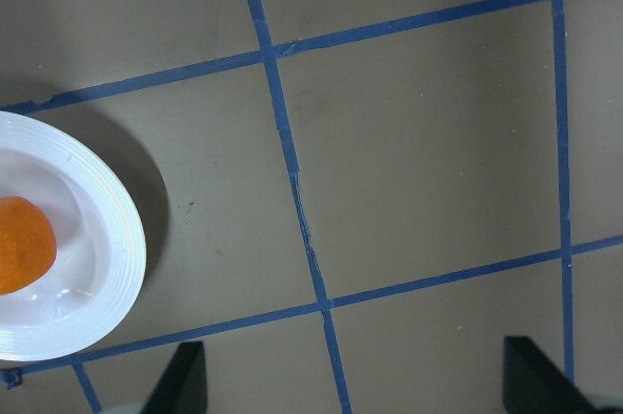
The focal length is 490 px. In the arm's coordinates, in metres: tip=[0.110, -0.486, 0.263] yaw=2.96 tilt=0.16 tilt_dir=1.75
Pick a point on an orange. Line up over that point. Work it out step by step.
Orange: at (16, 249)
Spot straight below the gripper: (310, 159)
Error right in the image ≈ -0.219 m
Error up in the image ≈ -0.044 m
Image right, in the arm's axes = (cos(yaw), sin(yaw)) = (cos(2.96), sin(2.96)) = (-0.984, 0.181)
Image up, in the arm's axes = (-sin(yaw), cos(yaw)) = (-0.181, -0.984)
Move = error right · image right + error up · image up = -0.219 · (-0.984, 0.181) + (-0.044) · (-0.181, -0.984) = (0.223, 0.004) m
Target = tip + move = (0.110, -0.486) + (0.223, 0.004) = (0.333, -0.482) m
Distance to move = √(0.223² + 0.004²) = 0.223 m
Lined up already (within 0.02 m)? 0.223 ≥ 0.02, so no
